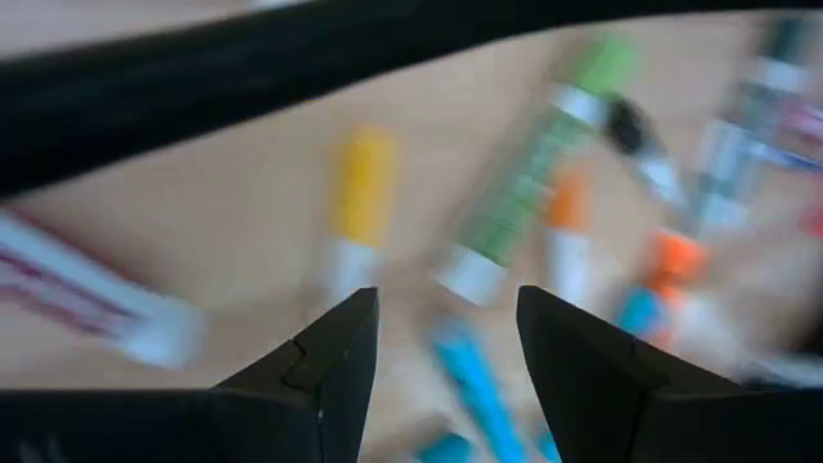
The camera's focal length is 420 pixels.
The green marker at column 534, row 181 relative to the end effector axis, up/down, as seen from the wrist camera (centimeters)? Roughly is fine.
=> The green marker at column 534, row 181 is 2 centimetres up.
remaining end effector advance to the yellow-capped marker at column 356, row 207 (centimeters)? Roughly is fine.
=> 4 centimetres in the pointing direction.
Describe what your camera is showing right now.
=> Your black gripper fingers are above a light tan surface scattered with pen-like objects in various colours, with a dark band crossing the top of the view.
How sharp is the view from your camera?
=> Blurry, with the scattered objects out of focus
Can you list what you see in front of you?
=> Colourful markers or pens, a black cable-like strip, black gripper fingers
